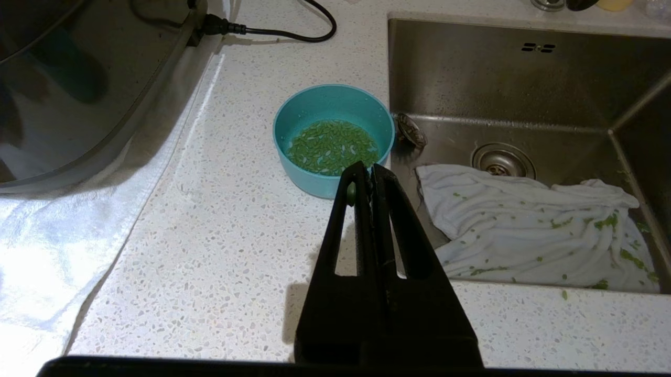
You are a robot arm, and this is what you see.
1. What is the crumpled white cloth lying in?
The white cloth is lying in the metal sink.
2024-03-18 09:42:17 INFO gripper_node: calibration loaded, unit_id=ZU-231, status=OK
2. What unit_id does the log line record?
The log line records the unit_id ZU-231.
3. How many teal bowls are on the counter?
There is one teal bowl on the counter.
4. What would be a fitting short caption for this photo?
Robot gripper over a kitchen counter
5. In this picture, how far from the camera is the bowl @ (309, 183)? Tell me briefly.
Roughly 28.9 cm.
